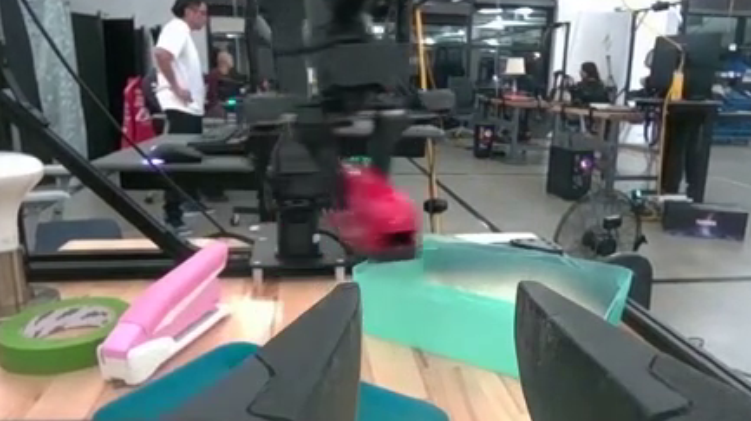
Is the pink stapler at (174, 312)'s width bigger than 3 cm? yes
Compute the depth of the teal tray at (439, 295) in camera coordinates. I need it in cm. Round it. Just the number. 53
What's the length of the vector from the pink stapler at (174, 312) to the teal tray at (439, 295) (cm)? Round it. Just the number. 25
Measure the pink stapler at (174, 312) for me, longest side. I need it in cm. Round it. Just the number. 15
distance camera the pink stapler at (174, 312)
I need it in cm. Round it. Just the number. 52
